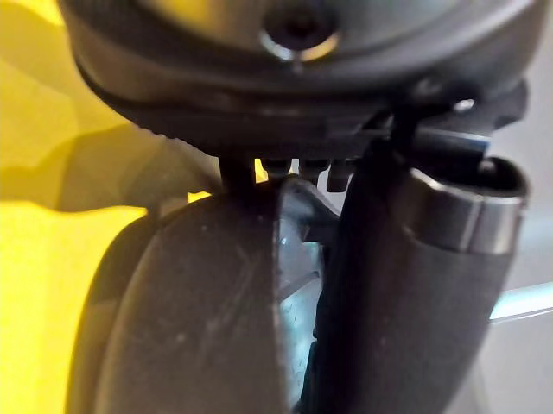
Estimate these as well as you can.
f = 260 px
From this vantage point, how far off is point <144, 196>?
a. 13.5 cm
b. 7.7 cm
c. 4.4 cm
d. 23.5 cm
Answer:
b.
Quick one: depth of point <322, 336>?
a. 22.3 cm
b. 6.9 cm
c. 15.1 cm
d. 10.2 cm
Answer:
b.
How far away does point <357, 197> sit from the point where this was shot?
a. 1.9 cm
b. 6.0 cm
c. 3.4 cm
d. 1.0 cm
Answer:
b.
